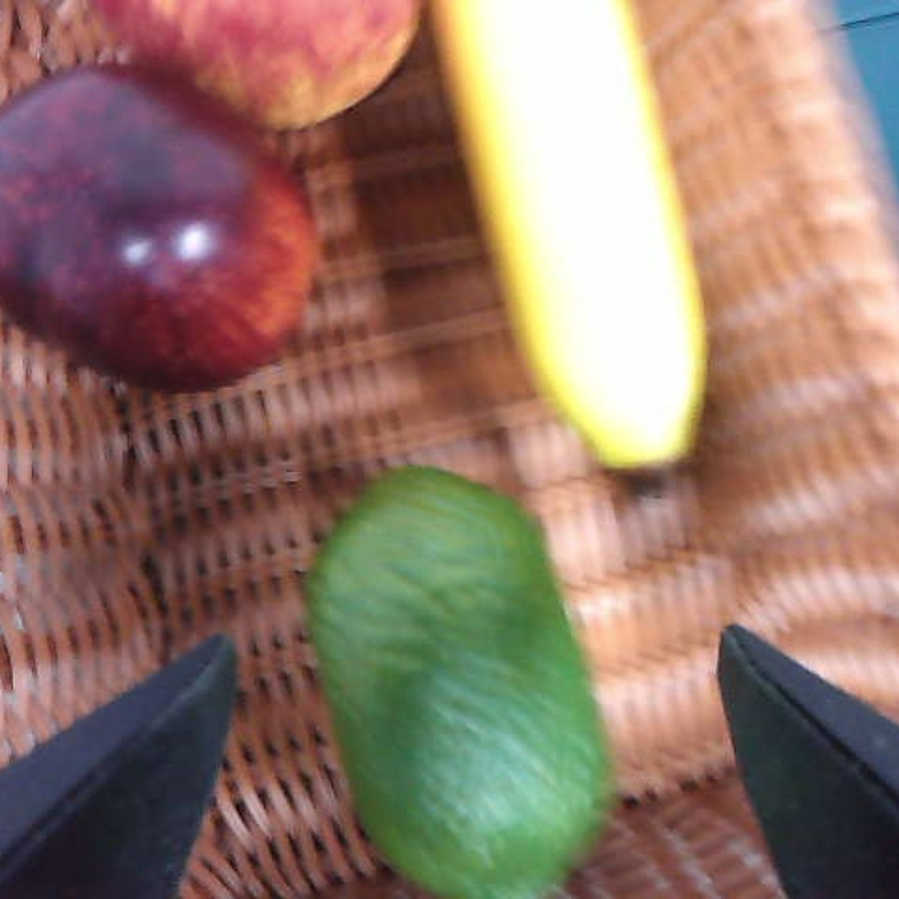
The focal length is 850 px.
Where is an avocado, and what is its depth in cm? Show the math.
Location: (457, 690)
Edges: (332, 721), (583, 651)
Span in pixels = √((583 - 332)² + (721 - 651)²) = 261 px
True span ≈ 4.8 cm
Distance from the camera = focal length · true span / span in pixels = 850 · 4.8 / 261 = 15.6 cm
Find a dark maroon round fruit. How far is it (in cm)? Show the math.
Location: (137, 223)
Edges: (65, 349), (213, 103)
Span in pixels = √((213 - 65)² + (349 - 103)²) = 287 px
True span ≈ 5.4 cm
Distance from the camera = focal length · true span / span in pixels = 850 · 5.4 / 287 = 16.0 cm
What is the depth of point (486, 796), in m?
0.147
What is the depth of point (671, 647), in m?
0.204
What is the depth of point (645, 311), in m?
0.173
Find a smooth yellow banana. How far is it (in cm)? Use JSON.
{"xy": [581, 223], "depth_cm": 17.4}
